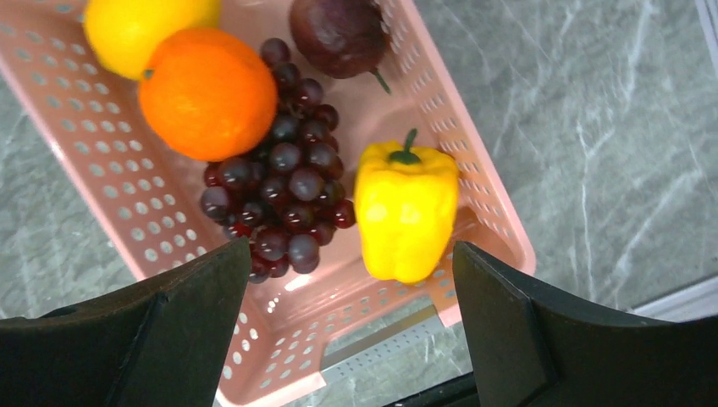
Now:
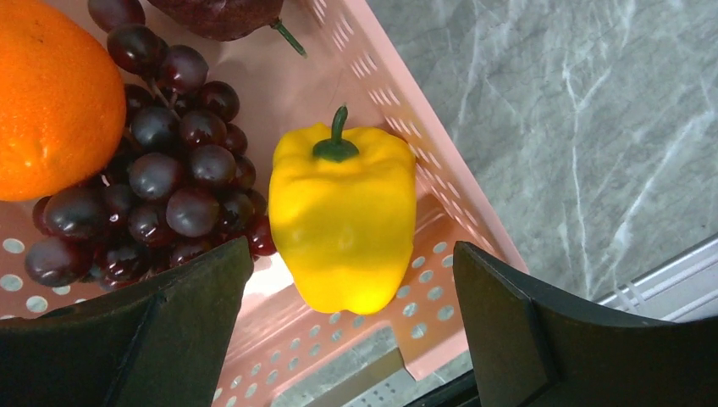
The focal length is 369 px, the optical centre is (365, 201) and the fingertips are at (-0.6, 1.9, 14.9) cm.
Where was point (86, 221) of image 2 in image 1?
[240, 179]
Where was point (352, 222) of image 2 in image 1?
[413, 207]
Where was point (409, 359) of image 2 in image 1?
[441, 309]
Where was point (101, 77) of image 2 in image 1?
[269, 91]
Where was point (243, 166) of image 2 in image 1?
[338, 162]
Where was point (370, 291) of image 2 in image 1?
[416, 265]
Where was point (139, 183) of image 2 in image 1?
[276, 160]
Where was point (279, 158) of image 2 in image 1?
[366, 157]
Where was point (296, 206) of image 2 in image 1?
[376, 189]
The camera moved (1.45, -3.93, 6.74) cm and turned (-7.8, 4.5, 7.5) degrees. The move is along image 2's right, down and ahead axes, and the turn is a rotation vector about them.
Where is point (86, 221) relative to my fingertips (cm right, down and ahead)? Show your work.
Match in image 1: (240, 179)
Lens distortion: small
Corrected for the turn = (240, 179) rotated by (7.8, -4.5, -7.5) degrees = (199, 146)
Disparity in x = 199 − 86 = 113 px
Pixels from centre = 199 − 365 = -166 px
Depth = (focal length × move right − pixels from centre × move ahead) / disparity = (369 × 1.45 − (-166) × 6.74) / 113 = (535.05 − (-1118.84)) / 113 = 1653.89 / 113 = 14.6 cm
Right of the camera ≈ -11.2 cm
Down from the camera ≈ 0.8 cm
From the fingertips = (right, down, depth) − fingertips = (-11.2, 0.8, 14.6) − (-0.6, 1.9, 14.9) = (-10.6, -1.1, -0.3) cm
Between the fingers? no
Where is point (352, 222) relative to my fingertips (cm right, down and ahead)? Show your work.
Match in image 1: (413, 207)
Lens distortion: small
Corrected for the turn = (413, 207) rotated by (7.8, -4.5, -7.5) degrees = (381, 152)
Disparity in y = 152 − 222 = -70 px
Pixels from centre = 152 − 201 = -49 px
Depth = (focal length × move down − pixels from centre × move ahead) / disparity = (369 × (-3.93) − (-49) × 6.74) / (-70) = (-1450.17 − (-330.26)) / (-70) = -1119.91 / (-70) = 16.0 cm
Right of the camera = (x − centre x) × depth / focal length = (352 − 365) × 16.0 / 369 = -0.6 cm
Down from the camera = (y − centre y) × depth / focal length = (222 − 201) × 16.0 / 369 = 0.9 cm
From the fingertips = (right, down, depth) − fingertips = (-0.6, 0.9, 16.0) − (-0.6, 1.9, 14.9) = (0.0, -1.0, 1.1) cm
Between the fingers? maybe
